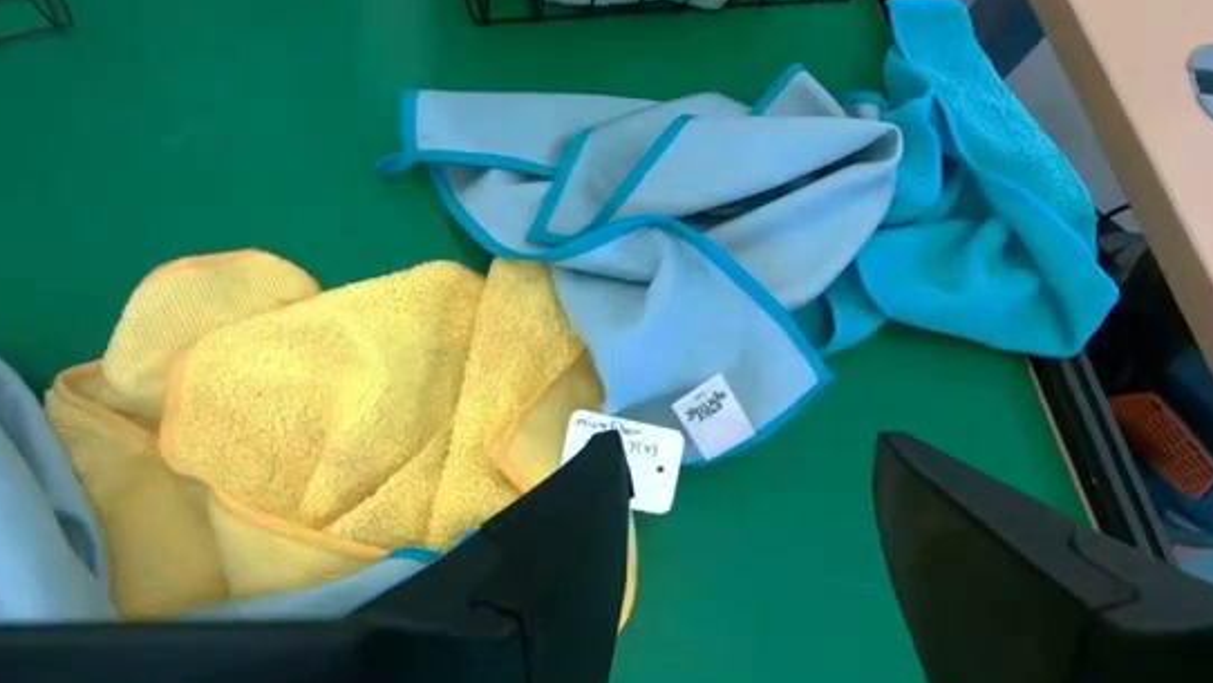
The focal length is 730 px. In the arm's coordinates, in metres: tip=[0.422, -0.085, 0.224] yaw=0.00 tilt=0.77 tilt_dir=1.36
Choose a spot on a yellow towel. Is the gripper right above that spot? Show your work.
Yellow towel: pixel (348, 381)
Going straight down, the gripper lands at: (595, 593)
Gap right in the picture ~ -0.107 m
Gap up in the picture ~ 0.077 m
Picture right, in the arm's axes = (cos(yaw), sin(yaw)) = (cos(0.00), sin(0.00)) = (1.000, 0.000)
Picture up, in the arm's axes = (-sin(yaw), cos(yaw)) = (0.000, 1.000)
Move = gap right * picture right + gap up * picture up = -0.107 * (1.000, 0.000) + 0.077 * (0.000, 1.000) = (-0.107, 0.077) m
Goal = tip + move = (0.422, -0.085) + (-0.107, 0.077) = (0.315, -0.008) m
Length of the move = sqrt((-0.107)**2 + 0.077**2) = 0.132 m
Lined up (within 0.02 m)? 0.132 >= 0.02, so no
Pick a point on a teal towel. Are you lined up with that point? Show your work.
Teal towel: pixel (974, 157)
Going straight down, the gripper lands at: (595, 593)
Gap right in the picture ~ 0.189 m
Gap up in the picture ~ 0.223 m
Picture right, in the arm's axes = (cos(yaw), sin(yaw)) = (cos(0.00), sin(0.00)) = (1.000, 0.000)
Picture up, in the arm's axes = (-sin(yaw), cos(yaw)) = (0.000, 1.000)
Move = gap right * picture right + gap up * picture up = 0.189 * (1.000, 0.000) + 0.223 * (0.000, 1.000) = (0.189, 0.223) m
Goal = tip + move = (0.422, -0.085) + (0.189, 0.223) = (0.611, 0.138) m
Length of the move = sqrt(0.189**2 + 0.223**2) = 0.292 m
Lined up (within 0.02 m)? 0.292 >= 0.02, so no
